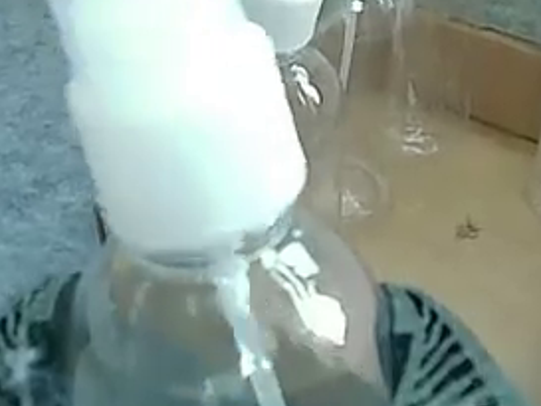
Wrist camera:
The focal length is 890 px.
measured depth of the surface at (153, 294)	0.100 meters
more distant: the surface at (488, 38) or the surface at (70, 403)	the surface at (488, 38)
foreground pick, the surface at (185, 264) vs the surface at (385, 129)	the surface at (185, 264)
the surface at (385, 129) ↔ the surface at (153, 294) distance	0.260 meters
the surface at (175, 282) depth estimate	0.098 meters
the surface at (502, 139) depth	0.346 meters
